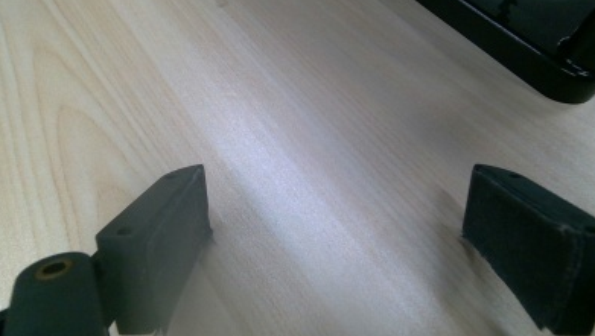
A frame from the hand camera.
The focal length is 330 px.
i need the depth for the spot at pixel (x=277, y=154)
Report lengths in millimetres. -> 117 mm
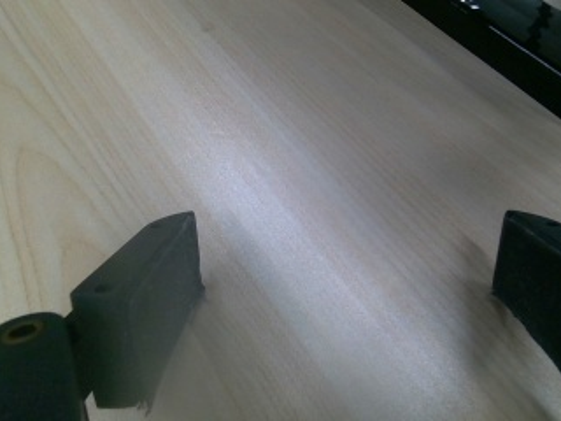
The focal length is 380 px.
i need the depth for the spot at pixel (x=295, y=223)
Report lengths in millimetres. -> 112 mm
